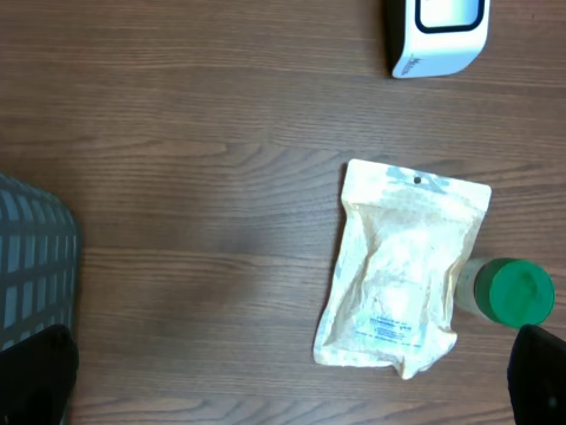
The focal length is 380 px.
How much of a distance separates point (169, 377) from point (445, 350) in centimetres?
30.1

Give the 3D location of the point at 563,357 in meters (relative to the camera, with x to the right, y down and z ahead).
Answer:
(0.055, 0.028, 0.076)

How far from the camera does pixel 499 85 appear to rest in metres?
0.464

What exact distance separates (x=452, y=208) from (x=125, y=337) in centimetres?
38.4

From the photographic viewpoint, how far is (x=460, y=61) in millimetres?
426

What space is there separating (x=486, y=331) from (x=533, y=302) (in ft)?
0.319

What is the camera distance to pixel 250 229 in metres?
0.429

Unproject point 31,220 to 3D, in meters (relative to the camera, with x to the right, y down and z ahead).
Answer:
(-0.184, 0.006, 0.272)

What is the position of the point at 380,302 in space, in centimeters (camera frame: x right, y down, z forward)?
(10.4, 9.6, 41.2)

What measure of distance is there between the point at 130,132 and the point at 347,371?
1.185ft

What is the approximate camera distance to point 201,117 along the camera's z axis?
428 mm

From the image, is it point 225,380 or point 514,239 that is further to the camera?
point 514,239

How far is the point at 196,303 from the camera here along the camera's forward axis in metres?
0.420

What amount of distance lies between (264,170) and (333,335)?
0.198 metres

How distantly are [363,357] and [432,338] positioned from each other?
0.247 ft

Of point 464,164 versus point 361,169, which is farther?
point 464,164

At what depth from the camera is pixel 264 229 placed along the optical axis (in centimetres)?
43.0

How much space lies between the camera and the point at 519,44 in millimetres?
469

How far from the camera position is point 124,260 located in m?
0.414

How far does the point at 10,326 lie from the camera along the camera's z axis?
24.7 centimetres
